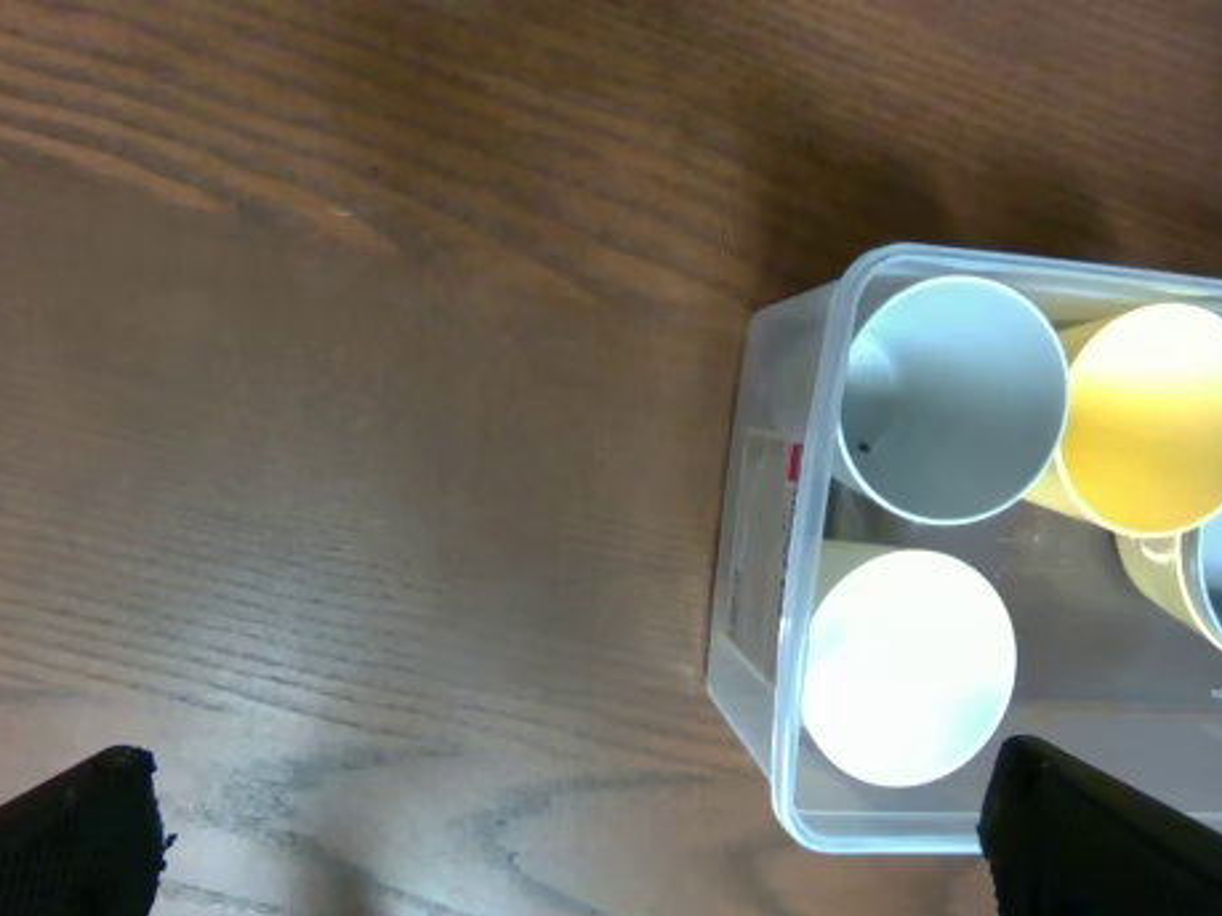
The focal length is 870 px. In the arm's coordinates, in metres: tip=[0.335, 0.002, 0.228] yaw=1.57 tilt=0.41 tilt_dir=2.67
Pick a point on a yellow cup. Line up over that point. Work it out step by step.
Yellow cup: at (1154, 461)
Where the gripper would land: (431, 508)
Gap right in the image ≈ 0.248 m
Gap up in the image ≈ 0.022 m
Image right, in the arm's axes = (cos(yaw), sin(yaw)) = (cos(1.57), sin(1.57)) = (0.001, 1.000)
Image up, in the arm's axes = (-sin(yaw), cos(yaw)) = (-1.000, 0.001)
Move = gap right × image right + gap up × image up = 0.248 × (0.001, 1.000) + 0.022 × (-1.000, 0.001) = (-0.022, 0.248) m
Goal = tip + move = (0.335, 0.002) + (-0.022, 0.248) = (0.313, 0.250) m
Length of the move = √((-0.022)² + 0.248²) = 0.249 m
Lined up to begin with (within 0.02 m)? 0.249 ≥ 0.02, so no
